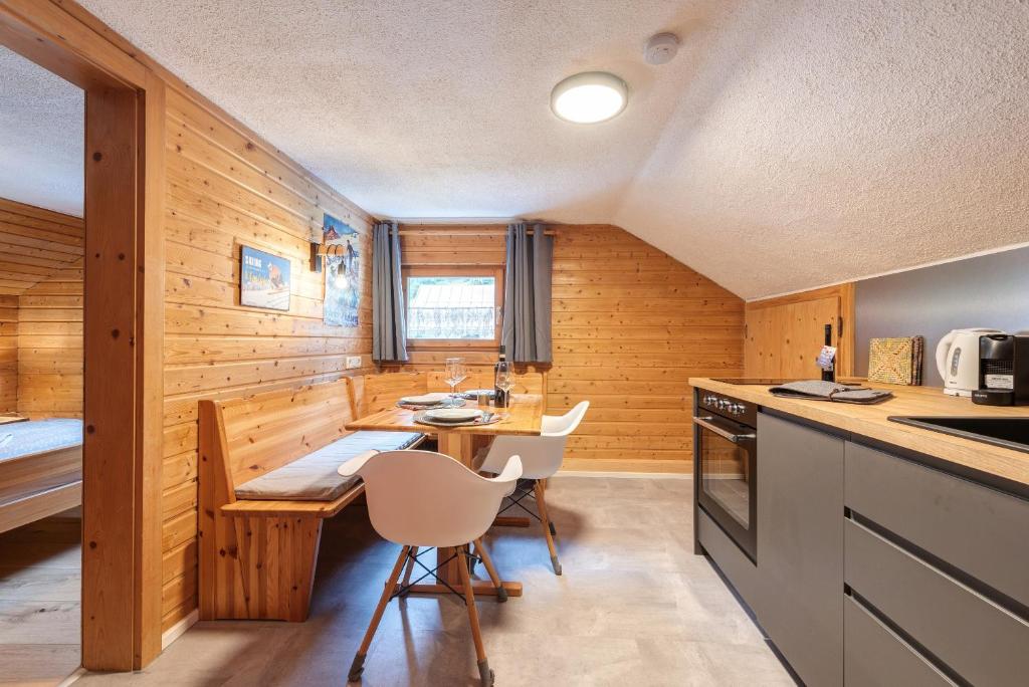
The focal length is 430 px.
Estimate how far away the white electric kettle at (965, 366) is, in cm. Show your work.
Endpoints: (967, 328), (967, 397)
Physical span: about 24.5 cm
Span in the image = 397 - 328 = 69 px
Distance = focal length * physical span / span in the image = 430 * 24.5 / 69 = 152.7 cm
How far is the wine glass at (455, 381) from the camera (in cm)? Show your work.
Endpoints: (455, 357), (455, 407)
Physical span: about 27.6 cm
Span in the image = 407 - 357 = 50 px
Distance = focal length * physical span / span in the image = 430 * 27.6 / 50 = 237.4 cm
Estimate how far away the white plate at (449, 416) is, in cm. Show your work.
Endpoints: (423, 416), (481, 415)
Physical span: about 24.9 cm
Span in the image = sqrt((481 - 423)^2 + (416 - 415)^2) = 58 px
Distance = focal length * physical span / span in the image = 430 * 24.9 / 58 = 184.6 cm
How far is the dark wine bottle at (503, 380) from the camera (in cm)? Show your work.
Endpoints: (502, 345), (502, 407)
Physical span: about 33.4 cm
Span in the image = 407 - 345 = 62 px
Distance = focal length * physical span / span in the image = 430 * 33.4 / 62 = 231.6 cm
